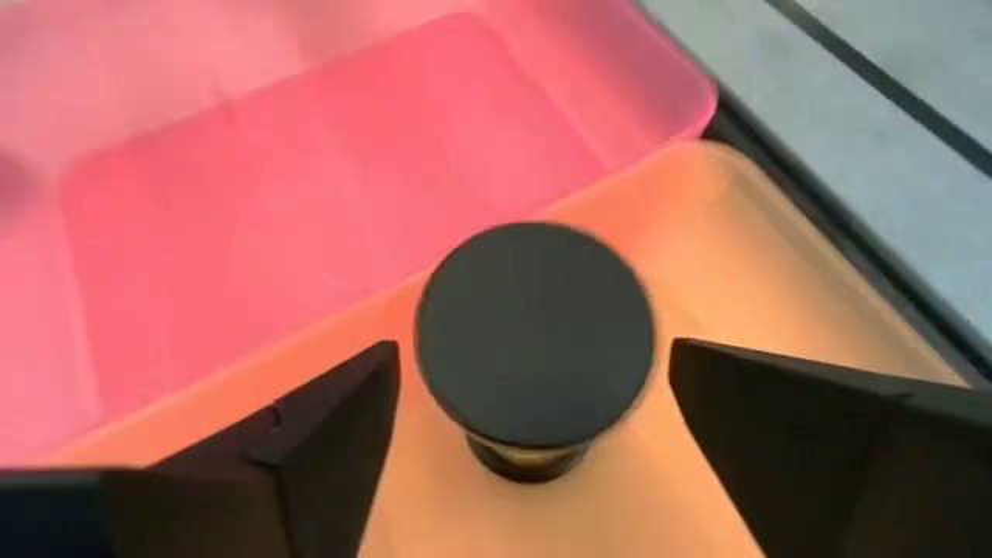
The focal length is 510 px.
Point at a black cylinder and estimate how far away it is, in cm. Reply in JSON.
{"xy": [533, 341], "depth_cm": 9.5}
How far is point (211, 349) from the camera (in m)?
0.203
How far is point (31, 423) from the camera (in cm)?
19.2
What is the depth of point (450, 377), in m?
0.093
